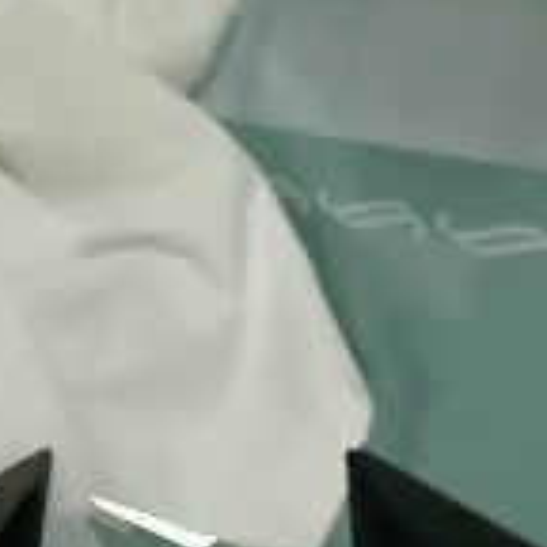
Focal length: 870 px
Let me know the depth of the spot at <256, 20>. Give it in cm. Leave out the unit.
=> 25.7
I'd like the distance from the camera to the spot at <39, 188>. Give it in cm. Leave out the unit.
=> 24.5
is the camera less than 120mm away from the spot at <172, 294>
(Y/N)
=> N.
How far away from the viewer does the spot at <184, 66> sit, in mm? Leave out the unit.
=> 264
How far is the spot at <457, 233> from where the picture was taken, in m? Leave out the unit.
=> 0.231
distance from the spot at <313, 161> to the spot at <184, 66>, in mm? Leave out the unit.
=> 51
